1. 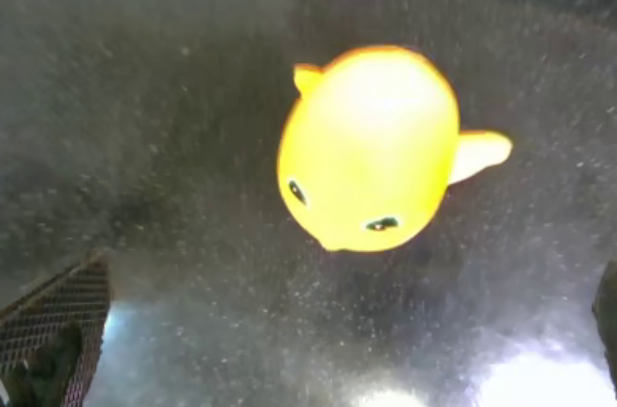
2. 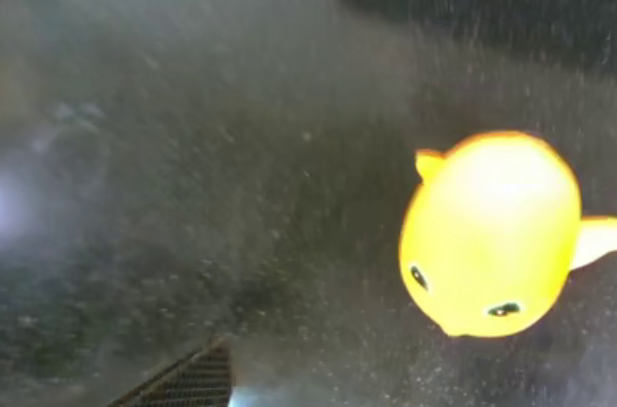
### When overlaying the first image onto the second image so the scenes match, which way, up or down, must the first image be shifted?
down

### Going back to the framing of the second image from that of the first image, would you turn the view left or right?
left

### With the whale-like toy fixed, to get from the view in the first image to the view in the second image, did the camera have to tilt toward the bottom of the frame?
no

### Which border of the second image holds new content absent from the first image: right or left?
left

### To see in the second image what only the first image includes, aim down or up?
down

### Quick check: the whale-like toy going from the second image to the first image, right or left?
left

